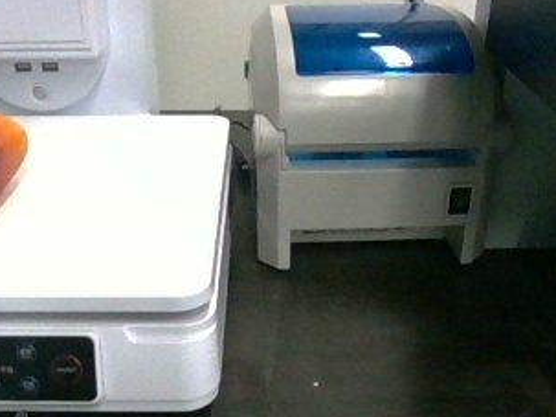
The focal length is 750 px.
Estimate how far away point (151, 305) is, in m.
0.37
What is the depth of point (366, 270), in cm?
56.2
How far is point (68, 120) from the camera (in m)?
0.61
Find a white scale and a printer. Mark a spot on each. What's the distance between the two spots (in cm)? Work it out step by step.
White scale: at (107, 329), depth ≈ 37.6 cm
Printer: at (377, 96), depth ≈ 49.6 cm
Difference across the image ≈ 21.3 cm
Depth difference = 49.6 - 37.6 = 12.0 cm
Distance = √(difference across the image² + depth difference²) = √(21.3² + 12.0²) = 24.4 cm
